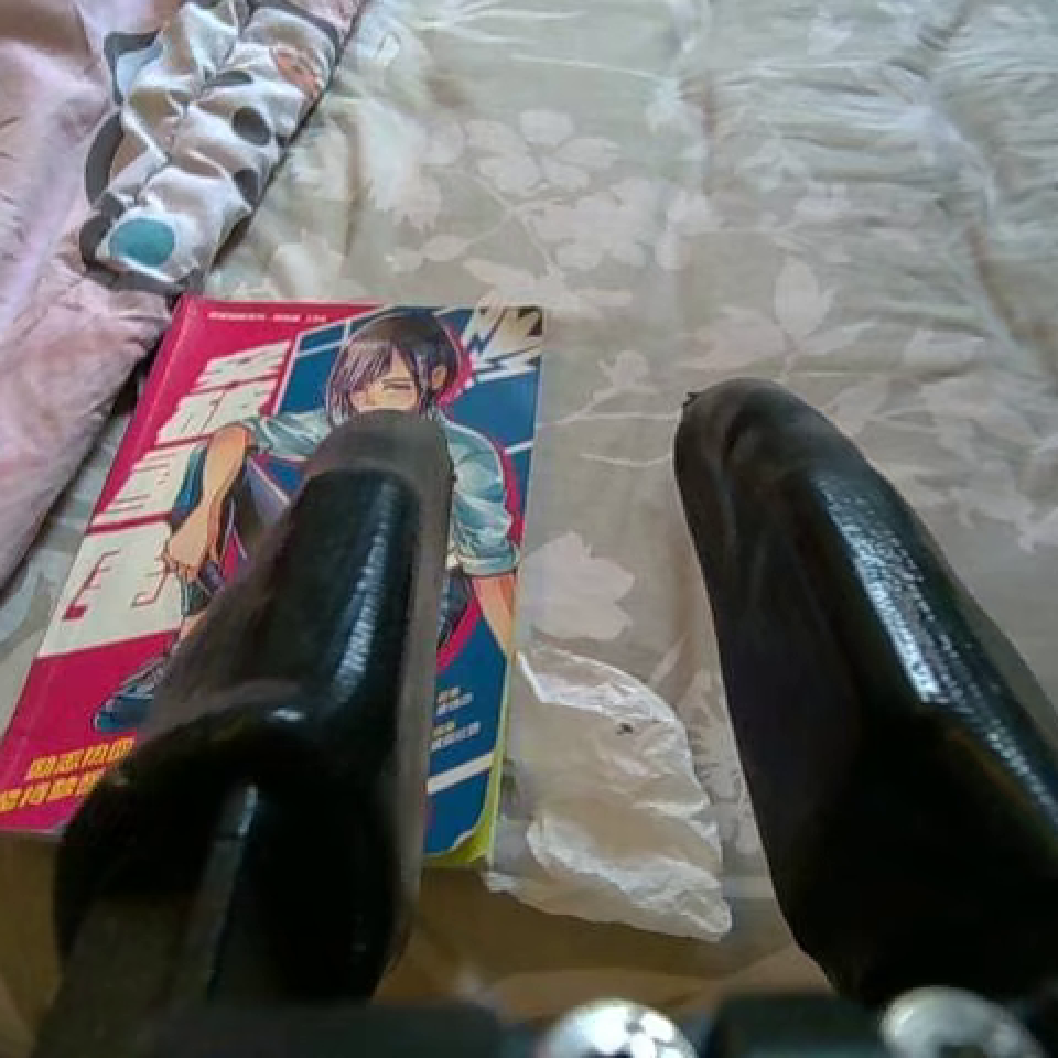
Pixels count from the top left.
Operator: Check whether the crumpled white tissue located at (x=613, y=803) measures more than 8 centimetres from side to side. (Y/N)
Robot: N
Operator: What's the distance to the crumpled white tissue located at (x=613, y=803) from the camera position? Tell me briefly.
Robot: About 23.9 centimetres from the camera.
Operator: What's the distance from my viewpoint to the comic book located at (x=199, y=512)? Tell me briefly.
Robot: Estimated at 28.8 centimetres.
